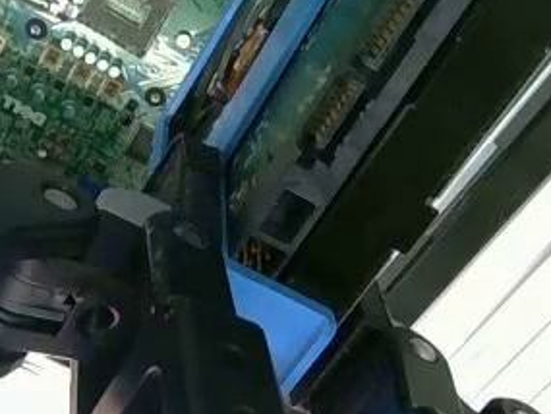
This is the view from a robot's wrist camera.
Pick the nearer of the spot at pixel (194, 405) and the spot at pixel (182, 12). the spot at pixel (194, 405)
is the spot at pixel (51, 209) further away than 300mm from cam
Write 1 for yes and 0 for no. 0
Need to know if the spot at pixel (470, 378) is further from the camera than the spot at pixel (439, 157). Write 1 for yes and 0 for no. 1
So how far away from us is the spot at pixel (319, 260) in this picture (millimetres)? approximately 134mm
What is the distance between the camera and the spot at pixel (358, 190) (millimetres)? approximately 130mm
